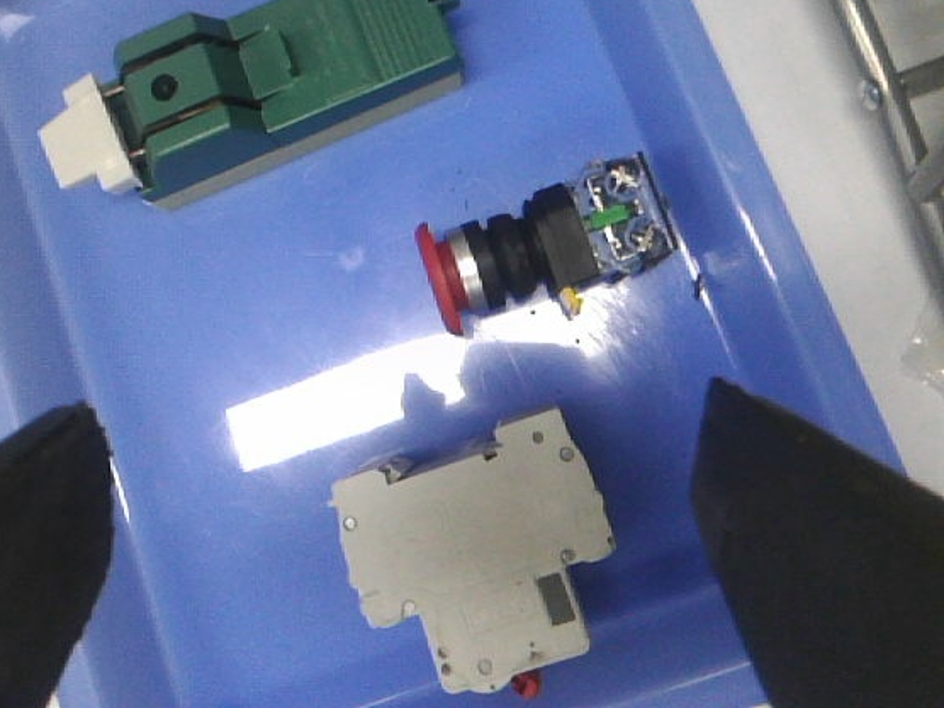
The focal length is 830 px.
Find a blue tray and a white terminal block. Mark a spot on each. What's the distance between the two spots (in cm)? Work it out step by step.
Blue tray: at (26, 335), depth ≈ 29.2 cm
White terminal block: at (477, 549), depth ≈ 24.2 cm
Difference in the image plane ≈ 16.3 cm
Depth difference = 29.2 - 24.2 = 5.0 cm
Distance = sqrt(difference in the image plane^2 + depth difference^2) = sqrt(16.3^2 + 5.0^2) = 17.0 cm
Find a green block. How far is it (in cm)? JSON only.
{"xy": [280, 61], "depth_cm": 27.3}
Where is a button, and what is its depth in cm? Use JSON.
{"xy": [535, 245], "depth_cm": 25.6}
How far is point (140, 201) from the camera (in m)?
0.309
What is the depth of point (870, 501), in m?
0.072
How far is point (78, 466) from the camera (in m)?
0.090
